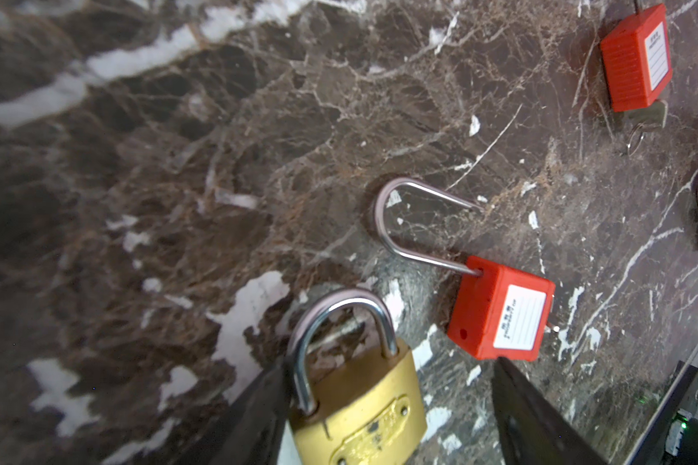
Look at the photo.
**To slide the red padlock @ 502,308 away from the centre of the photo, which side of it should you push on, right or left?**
left

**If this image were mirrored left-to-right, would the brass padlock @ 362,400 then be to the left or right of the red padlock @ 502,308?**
right

